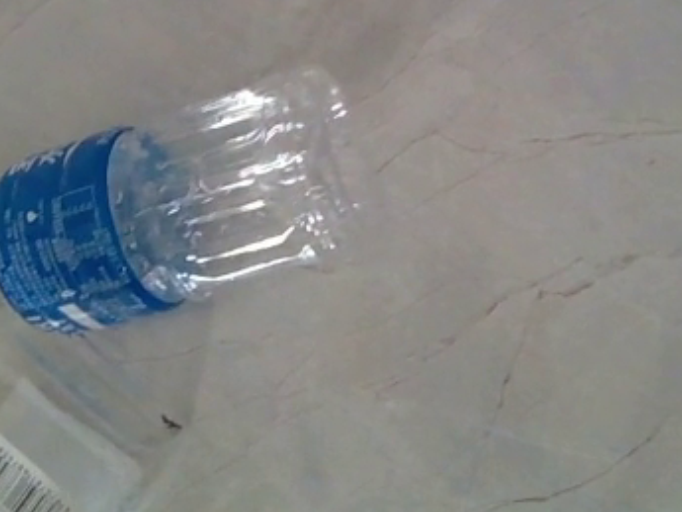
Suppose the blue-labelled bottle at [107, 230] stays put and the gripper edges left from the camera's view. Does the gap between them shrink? yes
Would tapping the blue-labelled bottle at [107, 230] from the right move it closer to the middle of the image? no
